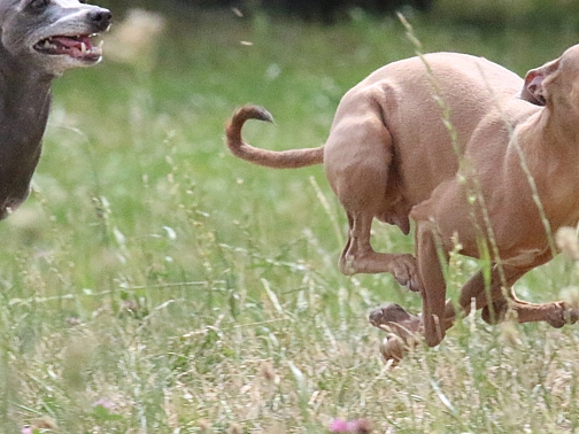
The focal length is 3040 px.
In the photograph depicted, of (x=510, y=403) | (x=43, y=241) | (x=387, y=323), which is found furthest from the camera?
(x=43, y=241)

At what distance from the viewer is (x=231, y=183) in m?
13.4

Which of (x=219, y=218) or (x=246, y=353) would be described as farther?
(x=219, y=218)

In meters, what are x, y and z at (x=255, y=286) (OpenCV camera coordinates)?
(-0.11, 0.23, 9.94)

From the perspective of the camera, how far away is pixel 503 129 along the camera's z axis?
7715mm

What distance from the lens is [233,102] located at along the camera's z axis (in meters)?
17.3

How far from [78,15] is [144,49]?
188cm

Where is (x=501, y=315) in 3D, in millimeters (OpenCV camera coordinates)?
(572, 265, 8203)

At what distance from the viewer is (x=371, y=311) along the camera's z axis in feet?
28.5

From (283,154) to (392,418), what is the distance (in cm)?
182

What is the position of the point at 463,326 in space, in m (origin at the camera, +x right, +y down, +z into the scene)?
(0.49, 0.31, 8.51)

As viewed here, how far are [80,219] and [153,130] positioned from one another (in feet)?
15.4

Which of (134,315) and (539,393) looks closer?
(539,393)

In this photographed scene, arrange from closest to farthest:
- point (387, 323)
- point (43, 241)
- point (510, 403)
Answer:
point (510, 403) < point (387, 323) < point (43, 241)

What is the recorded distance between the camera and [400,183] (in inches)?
330

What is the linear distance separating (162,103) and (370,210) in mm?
9420

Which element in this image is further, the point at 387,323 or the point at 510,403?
the point at 387,323

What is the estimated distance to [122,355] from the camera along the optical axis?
26.1ft

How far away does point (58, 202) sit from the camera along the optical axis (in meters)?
13.2

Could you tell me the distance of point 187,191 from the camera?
963 cm

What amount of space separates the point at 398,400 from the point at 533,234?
0.59 m

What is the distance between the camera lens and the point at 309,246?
11244 mm

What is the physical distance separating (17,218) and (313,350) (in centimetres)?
267
